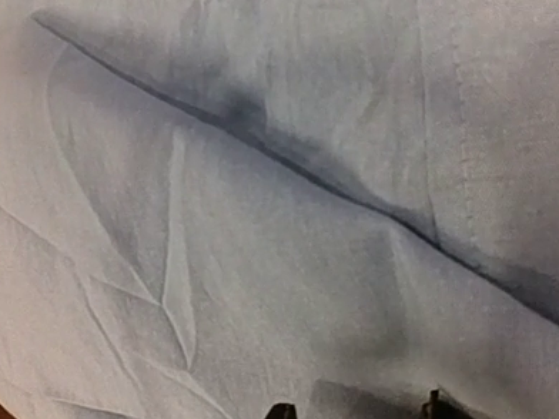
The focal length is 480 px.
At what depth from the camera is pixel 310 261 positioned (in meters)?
0.11

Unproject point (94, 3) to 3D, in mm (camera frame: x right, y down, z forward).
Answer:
(-71, -74, 161)

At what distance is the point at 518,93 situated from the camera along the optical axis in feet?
0.24

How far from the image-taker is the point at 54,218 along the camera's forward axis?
186 millimetres

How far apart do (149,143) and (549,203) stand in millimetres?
111

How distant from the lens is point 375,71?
0.307 ft

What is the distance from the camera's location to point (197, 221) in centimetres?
13.0

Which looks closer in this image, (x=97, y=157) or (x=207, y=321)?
(x=207, y=321)

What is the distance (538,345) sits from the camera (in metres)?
0.08

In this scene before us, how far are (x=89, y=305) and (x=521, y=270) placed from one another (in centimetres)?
15.2

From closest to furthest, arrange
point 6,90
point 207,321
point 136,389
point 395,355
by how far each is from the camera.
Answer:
point 395,355 < point 207,321 < point 136,389 < point 6,90

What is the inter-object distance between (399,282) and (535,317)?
0.03m

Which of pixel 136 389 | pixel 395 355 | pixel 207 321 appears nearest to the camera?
pixel 395 355

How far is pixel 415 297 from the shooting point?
3.63 inches

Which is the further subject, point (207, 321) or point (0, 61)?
point (0, 61)

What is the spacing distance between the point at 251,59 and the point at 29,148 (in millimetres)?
135

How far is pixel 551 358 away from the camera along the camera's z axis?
0.244 ft

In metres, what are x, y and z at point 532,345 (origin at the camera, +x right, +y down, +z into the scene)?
(0.045, 0.026, 0.077)

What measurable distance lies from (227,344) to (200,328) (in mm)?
11

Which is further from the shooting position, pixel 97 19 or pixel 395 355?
pixel 97 19

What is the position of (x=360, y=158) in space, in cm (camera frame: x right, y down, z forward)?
(1.7, -1.0, 9.8)

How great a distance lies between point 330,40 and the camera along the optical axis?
0.327 feet

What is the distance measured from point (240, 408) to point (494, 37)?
0.368 feet
